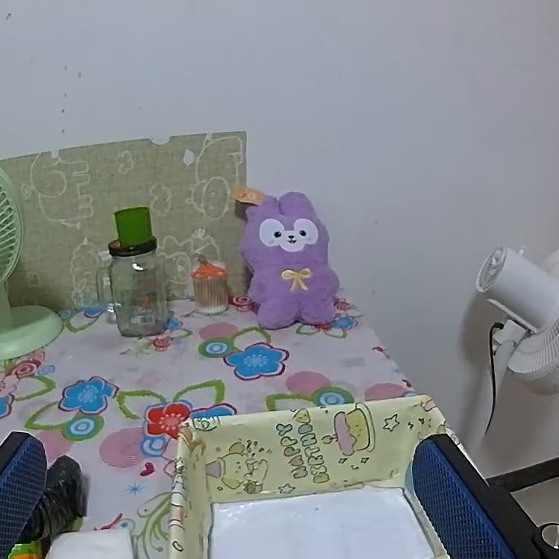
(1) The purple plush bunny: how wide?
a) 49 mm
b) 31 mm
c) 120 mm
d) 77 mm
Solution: c)
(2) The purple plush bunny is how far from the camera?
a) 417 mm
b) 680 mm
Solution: b)
